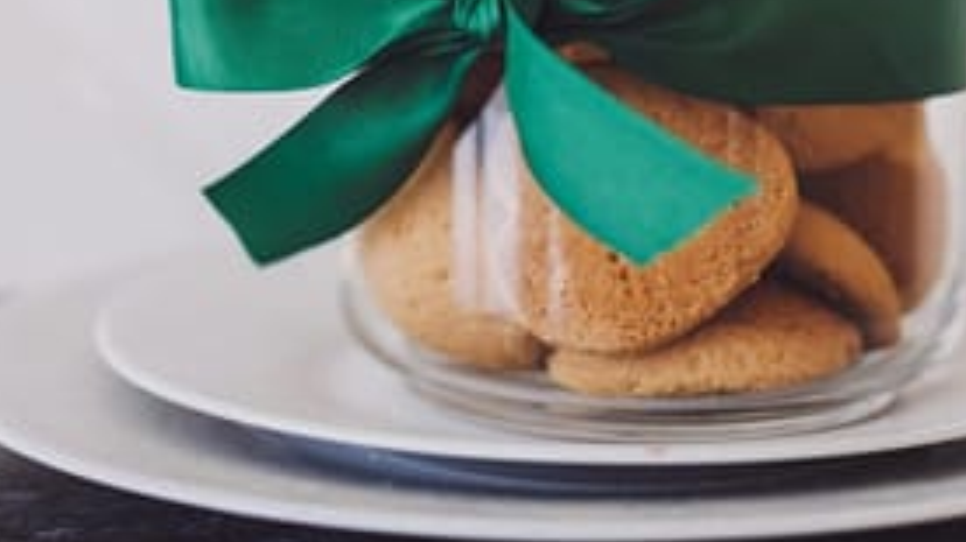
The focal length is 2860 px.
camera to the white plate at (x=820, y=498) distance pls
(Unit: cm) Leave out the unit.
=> 50.4
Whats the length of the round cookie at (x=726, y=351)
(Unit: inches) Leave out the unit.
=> 2.3
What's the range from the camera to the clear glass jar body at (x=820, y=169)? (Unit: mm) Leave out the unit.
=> 569
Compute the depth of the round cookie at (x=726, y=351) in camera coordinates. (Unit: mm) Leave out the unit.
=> 536
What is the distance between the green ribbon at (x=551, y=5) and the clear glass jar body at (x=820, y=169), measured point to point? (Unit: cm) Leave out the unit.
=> 7.0
